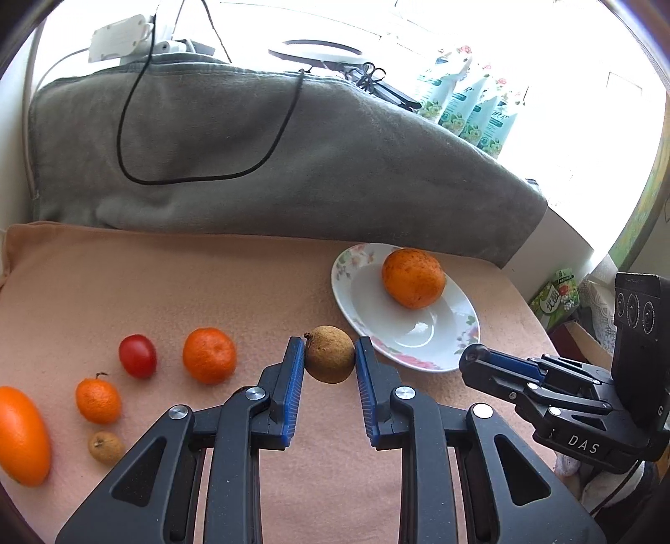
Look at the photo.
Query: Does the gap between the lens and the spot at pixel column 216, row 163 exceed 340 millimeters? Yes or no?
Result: no
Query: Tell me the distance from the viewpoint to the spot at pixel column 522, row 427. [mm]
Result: 192 millimeters
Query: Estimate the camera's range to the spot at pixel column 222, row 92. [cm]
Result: 16 centimeters
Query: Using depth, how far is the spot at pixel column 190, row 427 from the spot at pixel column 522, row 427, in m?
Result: 0.32 meters
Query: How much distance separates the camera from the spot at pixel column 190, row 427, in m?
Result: 0.06 meters
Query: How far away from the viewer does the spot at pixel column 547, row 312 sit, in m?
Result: 0.60 meters
